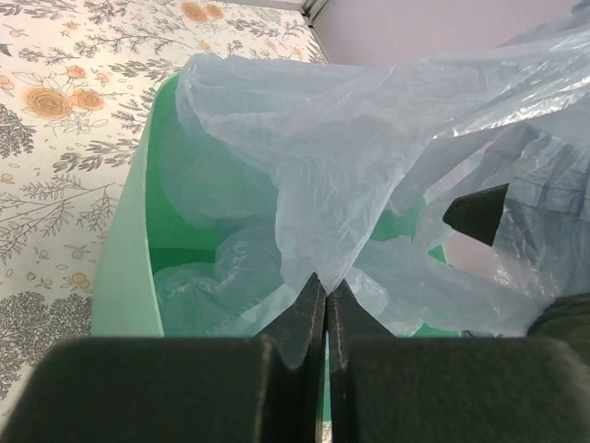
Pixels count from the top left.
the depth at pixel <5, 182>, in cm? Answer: 40.0 cm.
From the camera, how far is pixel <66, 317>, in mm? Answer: 377 mm.
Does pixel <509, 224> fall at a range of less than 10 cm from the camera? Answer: No.
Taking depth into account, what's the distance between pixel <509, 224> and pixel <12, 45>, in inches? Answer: 20.8 in.
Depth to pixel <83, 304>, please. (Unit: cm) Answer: 38.9 cm.
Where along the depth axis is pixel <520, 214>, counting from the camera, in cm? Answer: 16.8 cm.
